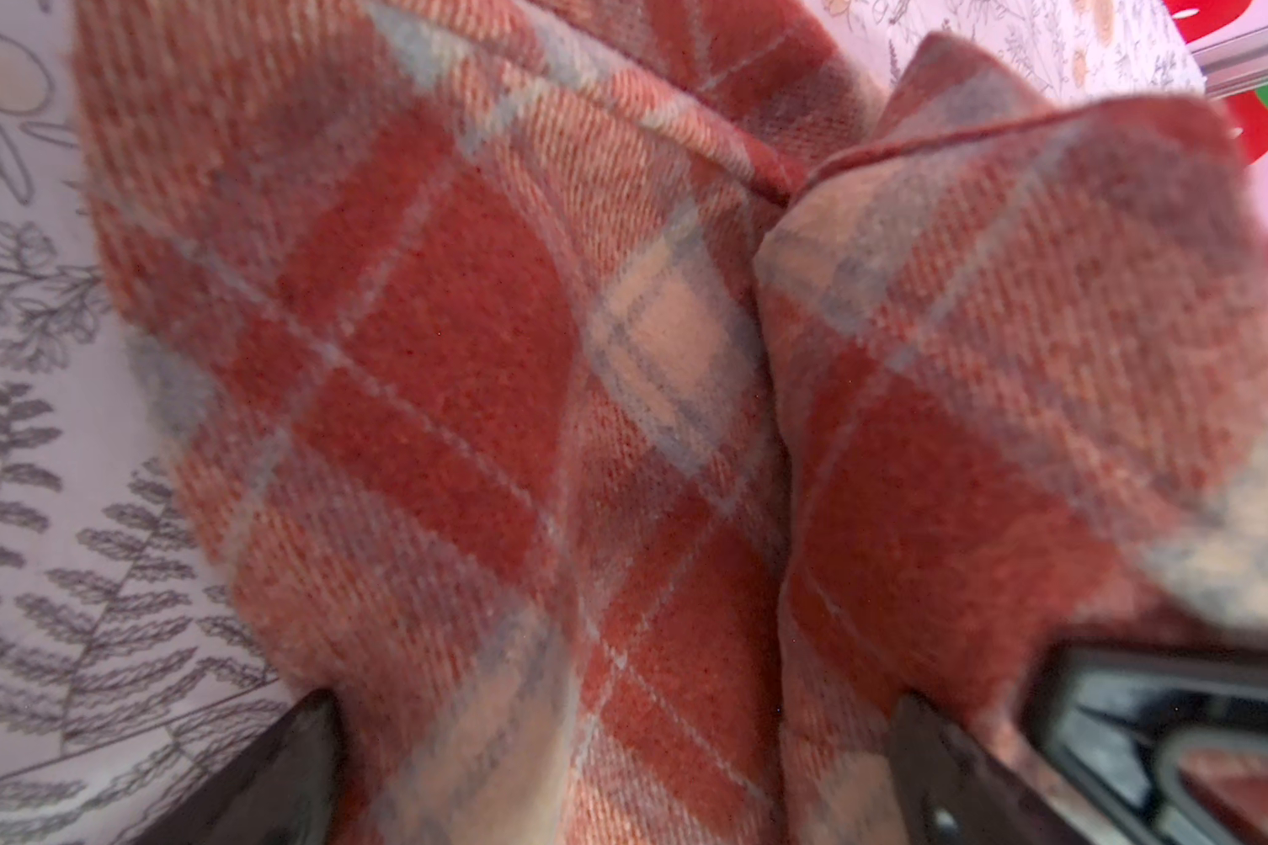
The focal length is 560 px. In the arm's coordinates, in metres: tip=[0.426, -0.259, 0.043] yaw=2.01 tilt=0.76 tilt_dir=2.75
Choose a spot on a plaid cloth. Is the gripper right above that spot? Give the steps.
Plaid cloth: pixel (695, 396)
Where the gripper would land: (556, 681)
Offset right in the image: about 0.039 m
Offset up in the image: about 0.051 m
Image right, in the arm's axes = (cos(yaw), sin(yaw)) = (cos(2.01), sin(2.01)) = (-0.425, 0.905)
Image up, in the arm's axes = (-sin(yaw), cos(yaw)) = (-0.905, -0.425)
Move = offset right * image right + offset up * image up = 0.039 * (-0.425, 0.905) + 0.051 * (-0.905, -0.425) = (-0.063, 0.014) m
New position = tip + move = (0.426, -0.259) + (-0.063, 0.014) = (0.363, -0.245) m
Distance to move = sqrt((-0.063)^2 + 0.014^2) = 0.065 m
Lined up (within 0.02 m)? 0.065 >= 0.02, so no
